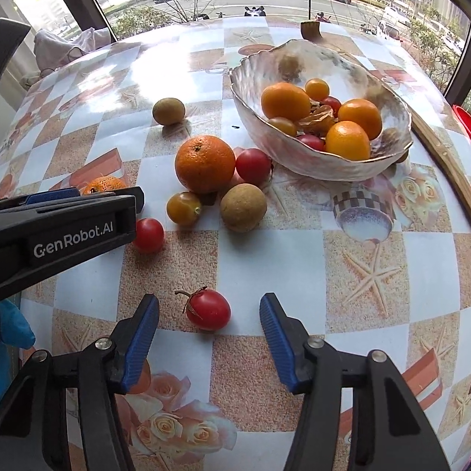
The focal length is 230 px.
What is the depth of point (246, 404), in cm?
10.8
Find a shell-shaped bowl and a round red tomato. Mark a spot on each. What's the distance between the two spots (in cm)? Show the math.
Shell-shaped bowl: pixel (295, 62), depth: about 13.9 cm
Round red tomato: pixel (149, 240), depth: about 13.3 cm
Gap in the image plane: about 18.7 cm
Depth gap = 13.9 - 13.3 = 0.6 cm
Straight-line distance = sqrt(gap in the image plane^2 + depth gap^2) = sqrt(18.7^2 + 0.6^2) = 18.7 cm
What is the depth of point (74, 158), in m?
0.196
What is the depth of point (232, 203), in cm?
12.2
